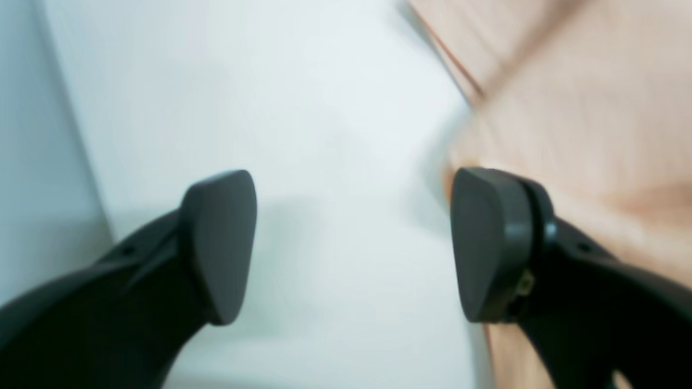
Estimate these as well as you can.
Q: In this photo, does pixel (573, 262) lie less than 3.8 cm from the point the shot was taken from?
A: No
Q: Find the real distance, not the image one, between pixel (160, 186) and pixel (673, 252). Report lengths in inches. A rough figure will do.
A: Best guess: 15 in.
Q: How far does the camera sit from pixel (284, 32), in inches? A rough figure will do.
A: 10 in.
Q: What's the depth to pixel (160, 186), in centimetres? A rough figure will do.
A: 34 cm from the camera.
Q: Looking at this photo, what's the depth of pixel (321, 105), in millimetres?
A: 248 mm.
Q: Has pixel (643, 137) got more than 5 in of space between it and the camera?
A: Yes
